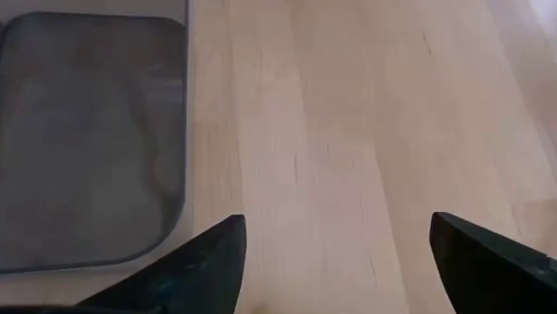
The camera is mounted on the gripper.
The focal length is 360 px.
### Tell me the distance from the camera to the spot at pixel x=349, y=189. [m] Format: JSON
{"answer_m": 0.234}

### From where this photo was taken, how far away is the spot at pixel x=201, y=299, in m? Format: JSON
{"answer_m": 0.071}

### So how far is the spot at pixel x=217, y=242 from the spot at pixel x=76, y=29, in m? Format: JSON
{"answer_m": 0.242}

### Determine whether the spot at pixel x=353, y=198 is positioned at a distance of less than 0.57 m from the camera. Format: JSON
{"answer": true}

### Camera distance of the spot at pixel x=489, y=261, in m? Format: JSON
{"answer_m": 0.075}

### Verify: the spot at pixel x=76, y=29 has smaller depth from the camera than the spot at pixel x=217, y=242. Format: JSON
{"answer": false}

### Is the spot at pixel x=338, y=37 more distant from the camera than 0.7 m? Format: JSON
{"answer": false}

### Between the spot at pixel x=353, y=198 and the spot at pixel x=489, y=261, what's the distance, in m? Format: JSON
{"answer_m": 0.158}

